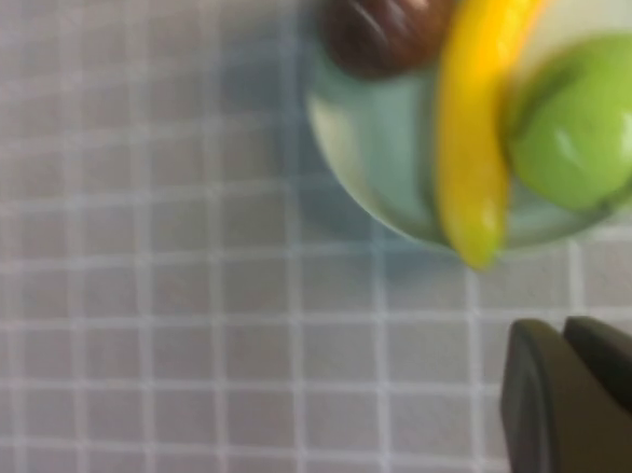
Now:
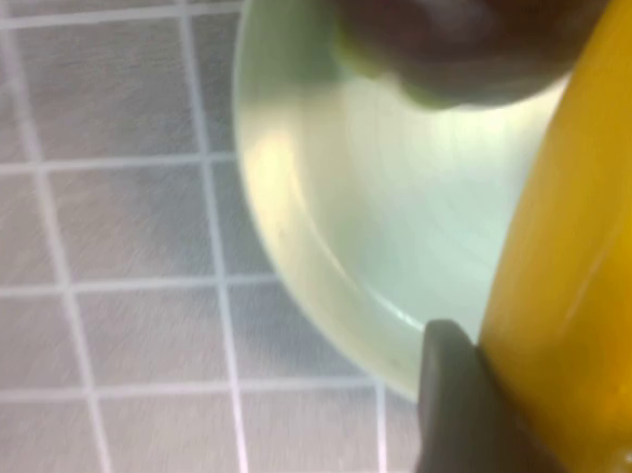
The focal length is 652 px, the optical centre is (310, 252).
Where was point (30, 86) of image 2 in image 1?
[195, 85]
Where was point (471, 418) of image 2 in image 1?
on the gripper
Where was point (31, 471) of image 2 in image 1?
[170, 314]
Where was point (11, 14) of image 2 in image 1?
[190, 51]
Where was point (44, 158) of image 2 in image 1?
[197, 121]
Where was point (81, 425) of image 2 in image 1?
[200, 280]
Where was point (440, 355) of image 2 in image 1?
on the gripper
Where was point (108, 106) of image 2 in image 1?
[229, 92]
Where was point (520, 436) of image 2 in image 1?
on the gripper
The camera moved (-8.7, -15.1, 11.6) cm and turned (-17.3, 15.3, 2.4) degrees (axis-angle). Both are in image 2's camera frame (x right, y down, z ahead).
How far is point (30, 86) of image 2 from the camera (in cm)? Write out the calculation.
Match in image 1: (195, 85)
Lens distortion: small
Corrected for the turn = (195, 85) rotated by (17.3, -15.3, -2.4) degrees = (-46, -171)
Shift in y = -171 − 86 = -257 px
Pixels from centre = -171 − 252 = -423 px
Depth = (focal length × move down − pixels from centre × move ahead) ÷ shift = (652 × (-15.1) − (-423) × 11.6) ÷ (-257) = (-9845.2 − (-4906.8)) ÷ (-257) = -4938.4 ÷ (-257) = 19.2 cm
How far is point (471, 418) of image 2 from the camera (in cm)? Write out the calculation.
Match in image 1: it moves with the camera, so can't triangulate
Depth ≈ 8.2 cm
